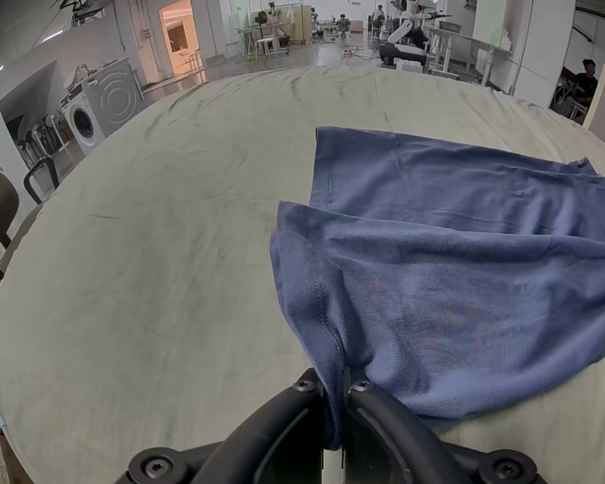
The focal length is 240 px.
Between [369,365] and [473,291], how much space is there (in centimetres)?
9.0

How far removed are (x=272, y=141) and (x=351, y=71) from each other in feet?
1.78

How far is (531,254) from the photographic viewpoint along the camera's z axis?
0.14m

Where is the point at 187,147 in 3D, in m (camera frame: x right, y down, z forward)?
(-0.196, -0.161, 0.365)

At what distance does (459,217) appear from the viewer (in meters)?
0.19

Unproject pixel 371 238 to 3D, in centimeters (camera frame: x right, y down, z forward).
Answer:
(4.9, -0.3, 16.7)

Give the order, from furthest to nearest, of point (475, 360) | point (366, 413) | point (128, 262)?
point (128, 262)
point (475, 360)
point (366, 413)

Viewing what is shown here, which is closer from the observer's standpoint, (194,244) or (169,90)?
(194,244)

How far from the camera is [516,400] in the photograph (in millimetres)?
87

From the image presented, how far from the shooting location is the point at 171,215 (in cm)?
25.0

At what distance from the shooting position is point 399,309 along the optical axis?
0.14 metres

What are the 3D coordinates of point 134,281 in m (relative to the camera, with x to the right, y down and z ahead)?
(-0.164, 0.034, 0.197)

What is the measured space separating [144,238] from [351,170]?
235 millimetres

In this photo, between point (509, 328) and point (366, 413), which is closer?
point (366, 413)

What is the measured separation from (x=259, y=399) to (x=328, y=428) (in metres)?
0.06

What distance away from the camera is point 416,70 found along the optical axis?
7.830 feet

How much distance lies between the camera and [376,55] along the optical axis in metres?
3.20

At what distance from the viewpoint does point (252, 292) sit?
175 millimetres

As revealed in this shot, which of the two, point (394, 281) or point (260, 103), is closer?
point (394, 281)

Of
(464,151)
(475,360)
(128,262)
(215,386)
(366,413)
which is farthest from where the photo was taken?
(464,151)

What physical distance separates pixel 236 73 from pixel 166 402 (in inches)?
185.61

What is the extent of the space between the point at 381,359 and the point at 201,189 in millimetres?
259

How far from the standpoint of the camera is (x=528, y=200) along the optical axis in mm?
198
